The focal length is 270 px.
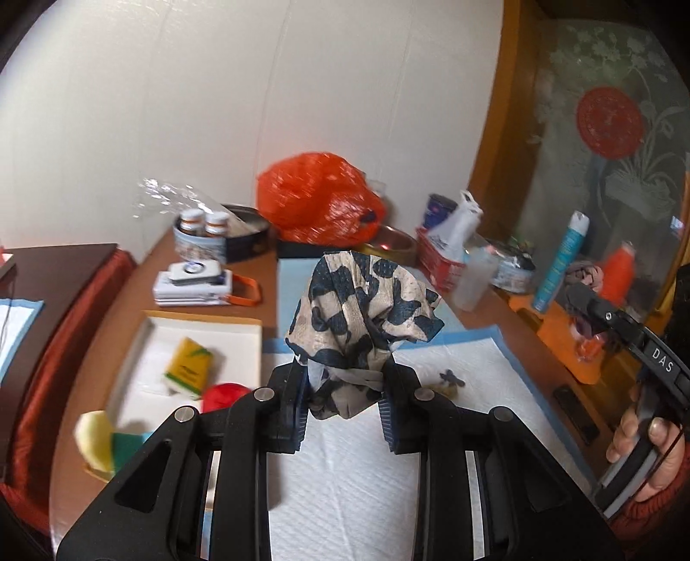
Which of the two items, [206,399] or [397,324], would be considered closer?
[397,324]

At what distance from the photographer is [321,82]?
62.2cm

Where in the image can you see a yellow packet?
[189,370]

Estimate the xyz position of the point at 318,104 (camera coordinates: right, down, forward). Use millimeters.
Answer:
(-70, -529, 662)

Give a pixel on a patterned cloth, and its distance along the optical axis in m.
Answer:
[367, 310], 0.093 m

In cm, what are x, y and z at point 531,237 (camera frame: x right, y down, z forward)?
(86.3, -20.3, 97.8)

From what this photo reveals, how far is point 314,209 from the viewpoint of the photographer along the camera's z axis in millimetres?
611

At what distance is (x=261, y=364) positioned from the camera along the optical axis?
36.7 cm

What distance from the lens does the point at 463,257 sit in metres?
0.630

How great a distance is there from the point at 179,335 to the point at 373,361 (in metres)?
0.395

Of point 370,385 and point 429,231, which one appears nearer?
point 370,385

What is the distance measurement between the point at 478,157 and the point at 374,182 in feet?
1.537

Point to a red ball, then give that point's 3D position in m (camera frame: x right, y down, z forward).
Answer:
(224,394), at (-0.132, 0.126, 0.259)

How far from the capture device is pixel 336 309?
0.087 meters

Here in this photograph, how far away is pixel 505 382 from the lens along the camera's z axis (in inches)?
16.32

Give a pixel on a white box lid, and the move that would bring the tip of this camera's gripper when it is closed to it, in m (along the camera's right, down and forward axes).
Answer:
(142,344), offset (-0.314, 0.063, 0.196)

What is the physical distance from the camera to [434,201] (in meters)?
0.855

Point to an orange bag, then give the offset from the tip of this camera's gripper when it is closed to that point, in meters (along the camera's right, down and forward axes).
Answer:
(318,198), offset (-0.053, -0.229, 0.465)

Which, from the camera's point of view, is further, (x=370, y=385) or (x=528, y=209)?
(x=528, y=209)

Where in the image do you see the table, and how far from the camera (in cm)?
(267, 267), 60.1 cm

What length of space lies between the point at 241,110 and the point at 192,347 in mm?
666

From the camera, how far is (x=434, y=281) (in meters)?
0.677

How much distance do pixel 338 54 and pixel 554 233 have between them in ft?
3.531
